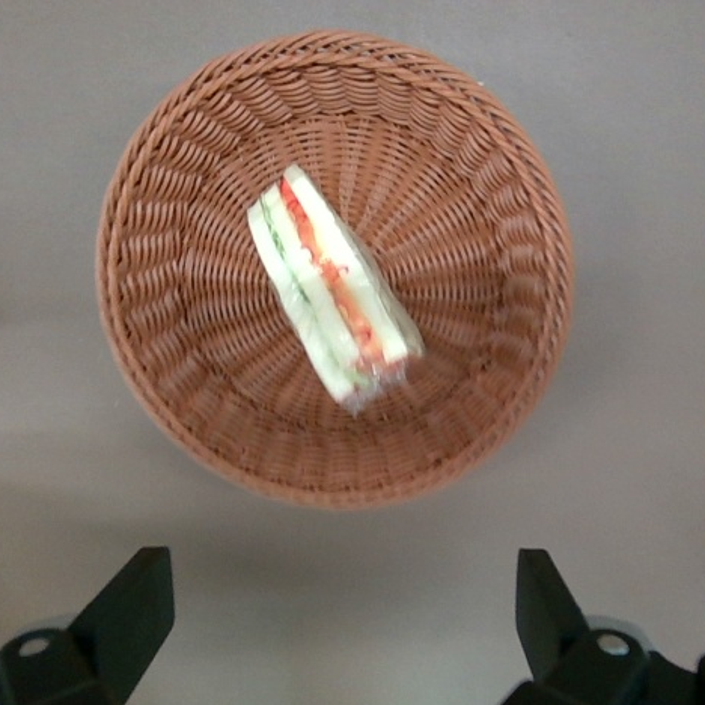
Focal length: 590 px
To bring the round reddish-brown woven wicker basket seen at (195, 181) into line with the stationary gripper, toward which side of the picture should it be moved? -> Right.
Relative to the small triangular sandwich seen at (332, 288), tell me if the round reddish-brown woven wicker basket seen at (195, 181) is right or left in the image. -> Left.
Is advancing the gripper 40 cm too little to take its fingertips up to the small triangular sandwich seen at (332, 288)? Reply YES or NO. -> NO.
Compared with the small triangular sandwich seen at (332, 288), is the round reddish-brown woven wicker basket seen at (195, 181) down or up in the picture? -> Up.
